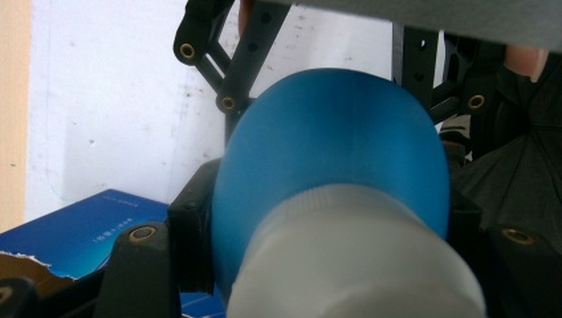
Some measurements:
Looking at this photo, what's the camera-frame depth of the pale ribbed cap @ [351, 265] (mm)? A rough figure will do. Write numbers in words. forty-seven millimetres
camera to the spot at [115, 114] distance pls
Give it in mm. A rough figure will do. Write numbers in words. three hundred sixty-three millimetres
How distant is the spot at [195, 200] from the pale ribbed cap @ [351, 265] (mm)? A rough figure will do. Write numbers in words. fifty-seven millimetres
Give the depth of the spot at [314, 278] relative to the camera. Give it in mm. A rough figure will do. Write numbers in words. forty-seven millimetres
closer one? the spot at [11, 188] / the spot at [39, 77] the spot at [39, 77]
